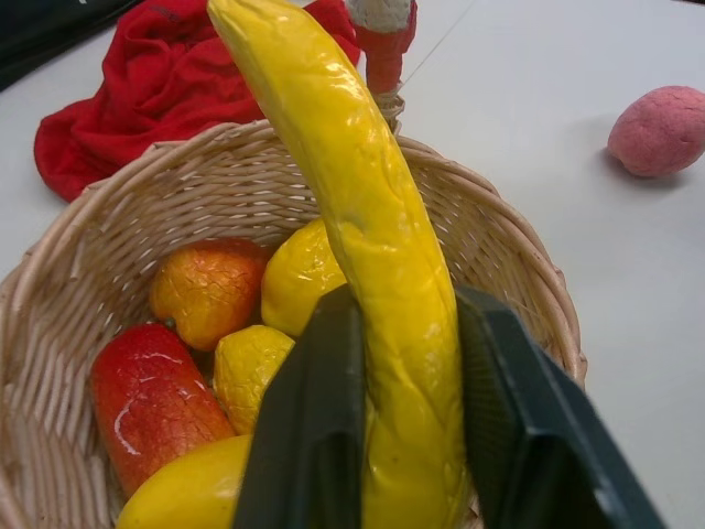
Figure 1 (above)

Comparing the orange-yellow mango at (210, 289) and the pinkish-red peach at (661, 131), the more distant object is the pinkish-red peach.
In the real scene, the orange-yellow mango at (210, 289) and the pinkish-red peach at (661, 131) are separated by two hundred ninety-seven millimetres, point to point.
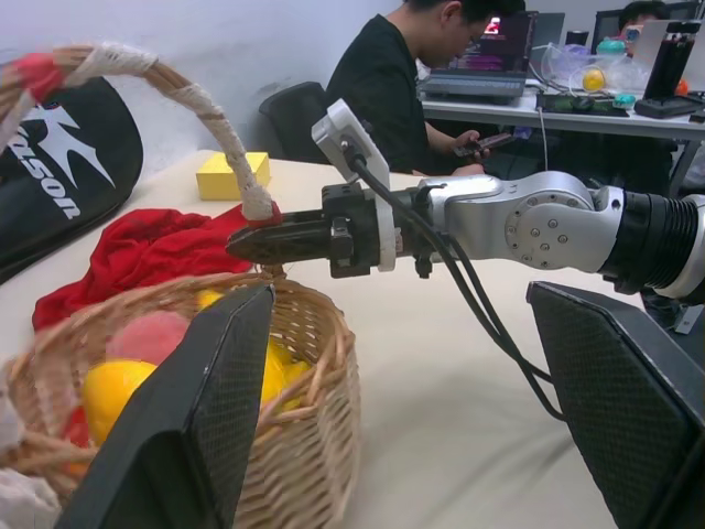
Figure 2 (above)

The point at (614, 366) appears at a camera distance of seventy millimetres.
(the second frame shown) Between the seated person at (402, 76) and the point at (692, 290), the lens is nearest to the point at (692, 290).
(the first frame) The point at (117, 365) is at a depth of one hundred eighty-four millimetres.
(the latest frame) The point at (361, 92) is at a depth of nine hundred forty-nine millimetres.
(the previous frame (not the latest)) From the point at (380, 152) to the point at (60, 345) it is one hundred seventy millimetres.
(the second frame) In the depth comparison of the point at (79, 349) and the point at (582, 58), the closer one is the point at (79, 349).
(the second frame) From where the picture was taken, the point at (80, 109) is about six hundred ten millimetres away.
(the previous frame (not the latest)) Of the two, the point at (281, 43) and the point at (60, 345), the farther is the point at (60, 345).
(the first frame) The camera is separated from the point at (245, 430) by one hundred seventy-eight millimetres.
